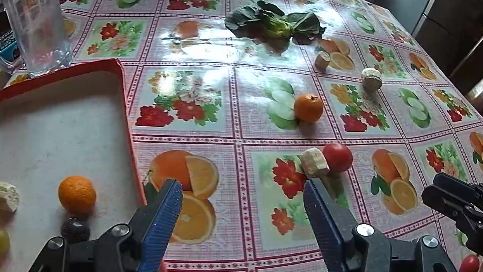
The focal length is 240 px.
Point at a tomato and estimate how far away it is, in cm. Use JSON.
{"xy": [336, 157], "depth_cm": 22.6}
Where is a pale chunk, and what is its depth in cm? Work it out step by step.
Pixel: (315, 162)
Edge pixels: (302, 167), (325, 158)
Span in the image = sqrt((325 - 302)^2 + (167 - 158)^2) = 25 px
True span ≈ 2.4 cm
Depth = focal length * true span / span in the image = 240 * 2.4 / 25 = 23.0 cm
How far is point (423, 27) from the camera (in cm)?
107.7
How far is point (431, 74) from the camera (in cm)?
41.3
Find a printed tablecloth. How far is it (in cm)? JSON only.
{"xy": [215, 83], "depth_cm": 29.5}
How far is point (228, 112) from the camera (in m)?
0.270
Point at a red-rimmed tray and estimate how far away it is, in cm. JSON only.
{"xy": [66, 134], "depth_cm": 20.9}
